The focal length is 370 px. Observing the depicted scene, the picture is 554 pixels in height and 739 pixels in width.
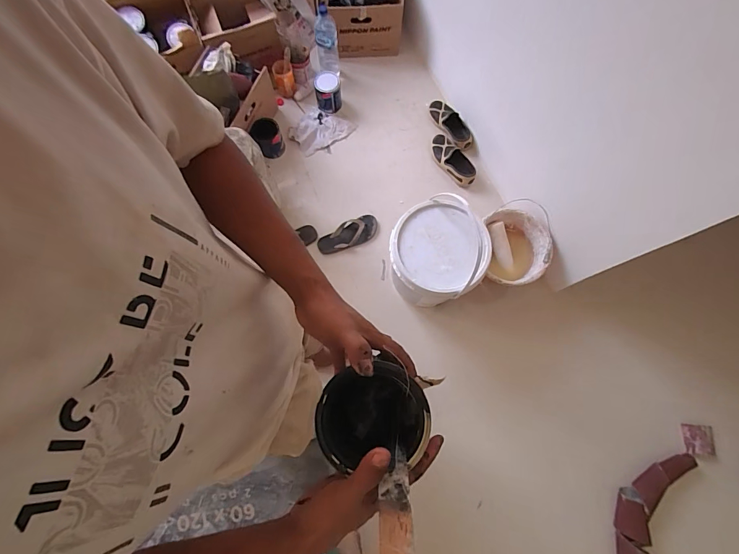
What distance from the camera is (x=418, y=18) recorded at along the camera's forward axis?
4.797ft

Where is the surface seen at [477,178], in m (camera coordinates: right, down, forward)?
(0.447, -0.408, 1.537)

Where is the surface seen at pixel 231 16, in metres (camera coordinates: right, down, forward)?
(-0.606, -1.143, 1.628)

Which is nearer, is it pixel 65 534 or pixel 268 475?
pixel 65 534

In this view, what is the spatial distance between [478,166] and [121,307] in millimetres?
1533

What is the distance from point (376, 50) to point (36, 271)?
176.7cm

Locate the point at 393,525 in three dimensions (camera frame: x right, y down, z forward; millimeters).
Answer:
(19, 195, 291)

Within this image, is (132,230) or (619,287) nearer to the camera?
(132,230)

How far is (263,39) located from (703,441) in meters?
2.228

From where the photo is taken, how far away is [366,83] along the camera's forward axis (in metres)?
1.702

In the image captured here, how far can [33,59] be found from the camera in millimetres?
182

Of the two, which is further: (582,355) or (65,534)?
(582,355)

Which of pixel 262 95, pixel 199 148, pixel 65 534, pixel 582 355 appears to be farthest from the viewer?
pixel 262 95

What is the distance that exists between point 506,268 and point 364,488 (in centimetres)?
116.5

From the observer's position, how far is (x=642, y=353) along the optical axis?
1317mm

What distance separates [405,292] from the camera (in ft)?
4.770

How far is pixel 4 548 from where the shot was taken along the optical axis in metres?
0.176

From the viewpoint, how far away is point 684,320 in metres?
1.378

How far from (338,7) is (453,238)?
109.6 centimetres

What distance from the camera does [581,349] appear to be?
1.332 meters

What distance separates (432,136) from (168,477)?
1566 millimetres

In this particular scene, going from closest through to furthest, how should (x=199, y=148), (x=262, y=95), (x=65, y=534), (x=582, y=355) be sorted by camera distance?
(x=65, y=534) → (x=199, y=148) → (x=582, y=355) → (x=262, y=95)

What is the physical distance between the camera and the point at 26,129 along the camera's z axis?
176mm
